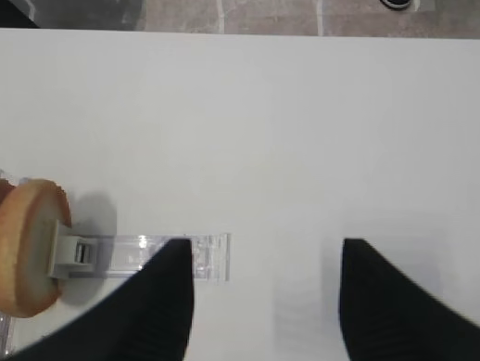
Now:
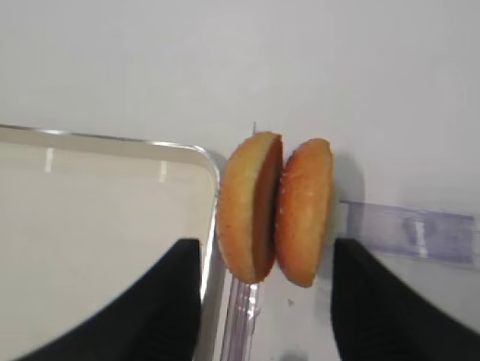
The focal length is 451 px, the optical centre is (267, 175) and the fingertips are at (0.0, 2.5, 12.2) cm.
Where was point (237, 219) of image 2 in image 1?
out of view
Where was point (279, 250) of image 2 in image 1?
out of view
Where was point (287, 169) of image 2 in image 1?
out of view
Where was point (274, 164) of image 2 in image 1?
out of view
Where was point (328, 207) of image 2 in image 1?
[25, 239]
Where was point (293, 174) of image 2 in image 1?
out of view
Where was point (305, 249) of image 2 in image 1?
[0, 279]
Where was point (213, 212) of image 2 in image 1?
out of view
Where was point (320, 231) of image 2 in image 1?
[12, 261]
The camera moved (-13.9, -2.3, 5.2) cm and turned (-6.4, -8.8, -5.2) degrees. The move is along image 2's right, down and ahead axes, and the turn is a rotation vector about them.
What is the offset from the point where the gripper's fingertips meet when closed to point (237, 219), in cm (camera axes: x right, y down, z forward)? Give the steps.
Match in image 1: out of view, so can't triangulate
Depth ≈ 23.9 cm
Right of the camera = (x - centre x) · depth / focal length = (237 - 267) · 23.9 / 451 = -1.6 cm
Down from the camera = (y - centre y) · depth / focal length = (219 - 175) · 23.9 / 451 = 2.3 cm
Offset = (right, down, depth) - fingertips = (-1.6, 2.3, 23.9) - (0.0, 2.5, 12.2) = (-1.6, -0.2, 11.7) cm
Would the fingertips close on that exact spot? no
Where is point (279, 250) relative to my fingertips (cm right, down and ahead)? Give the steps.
Match in image 1: out of view, so can't triangulate
Depth ≈ 25.9 cm
Right of the camera = (x - centre x) · depth / focal length = (279 - 267) · 25.9 / 451 = 0.7 cm
Down from the camera = (y - centre y) · depth / focal length = (250 - 175) · 25.9 / 451 = 4.3 cm
Offset = (right, down, depth) - fingertips = (0.7, 4.3, 25.9) - (0.0, 2.5, 12.2) = (0.7, 1.8, 13.7) cm
Would the fingertips close on that exact spot? no
